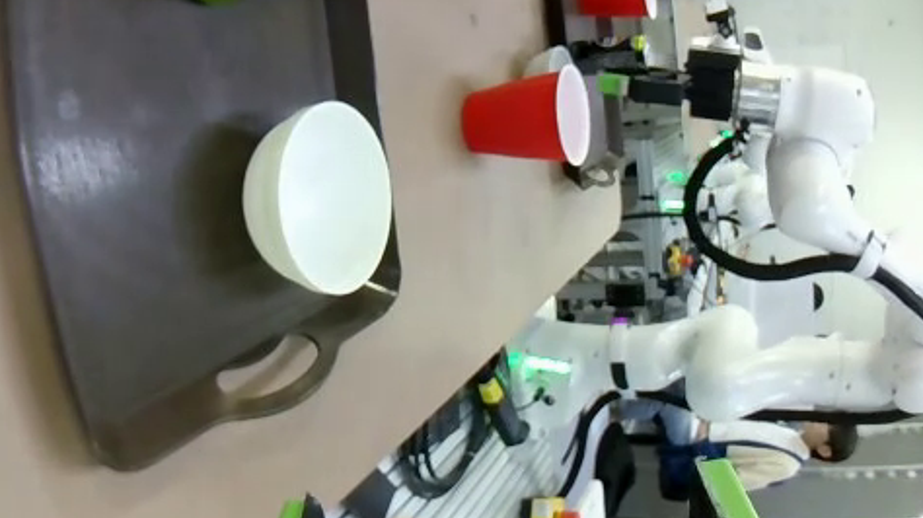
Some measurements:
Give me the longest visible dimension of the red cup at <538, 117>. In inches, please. 4.8 in
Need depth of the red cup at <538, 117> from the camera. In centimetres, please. 62.7 cm
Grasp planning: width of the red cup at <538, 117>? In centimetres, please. 7.4 cm
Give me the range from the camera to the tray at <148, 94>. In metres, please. 0.354 m
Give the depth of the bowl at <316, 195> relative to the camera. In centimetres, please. 39.3 cm
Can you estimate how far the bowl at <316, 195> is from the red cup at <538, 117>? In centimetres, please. 29.0 cm
